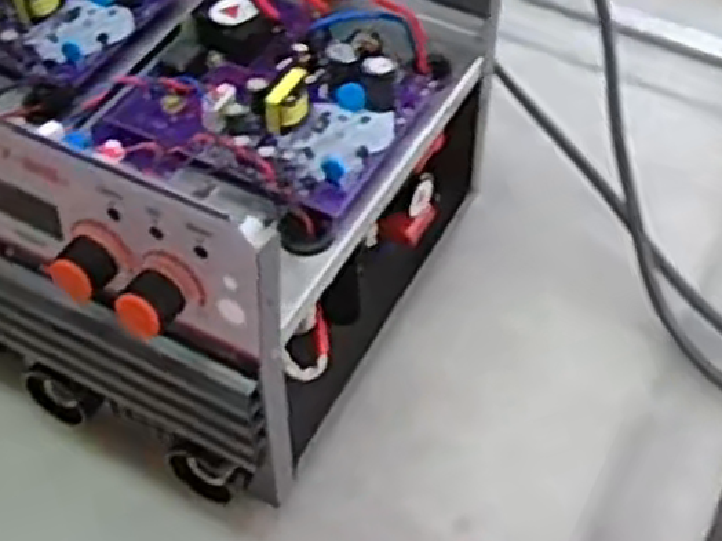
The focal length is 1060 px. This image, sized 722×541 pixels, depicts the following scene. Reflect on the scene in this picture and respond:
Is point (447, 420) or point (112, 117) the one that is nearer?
point (112, 117)

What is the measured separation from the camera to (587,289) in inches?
23.79

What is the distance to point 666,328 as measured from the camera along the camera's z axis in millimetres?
587

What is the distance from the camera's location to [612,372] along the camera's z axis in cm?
57.3

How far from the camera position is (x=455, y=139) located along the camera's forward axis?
0.587 m

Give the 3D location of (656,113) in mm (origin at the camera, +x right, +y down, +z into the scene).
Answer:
(194, -103, 685)

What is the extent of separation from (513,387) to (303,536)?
0.441 feet

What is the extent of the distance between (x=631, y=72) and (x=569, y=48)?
4.8cm

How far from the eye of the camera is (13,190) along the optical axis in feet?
1.438

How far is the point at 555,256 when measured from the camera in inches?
24.30

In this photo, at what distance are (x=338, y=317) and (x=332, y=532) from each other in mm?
108

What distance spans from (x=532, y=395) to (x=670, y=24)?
327 millimetres

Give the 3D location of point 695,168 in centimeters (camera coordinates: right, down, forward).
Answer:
(21.1, -6.5, 66.2)

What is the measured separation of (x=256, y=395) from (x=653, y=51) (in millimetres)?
427

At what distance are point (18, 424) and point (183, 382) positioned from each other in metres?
0.149

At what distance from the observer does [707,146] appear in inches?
26.46

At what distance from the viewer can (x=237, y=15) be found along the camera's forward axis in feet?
1.690

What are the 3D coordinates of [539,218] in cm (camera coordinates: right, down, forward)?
(10.6, -3.2, 62.9)

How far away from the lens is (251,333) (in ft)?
1.373
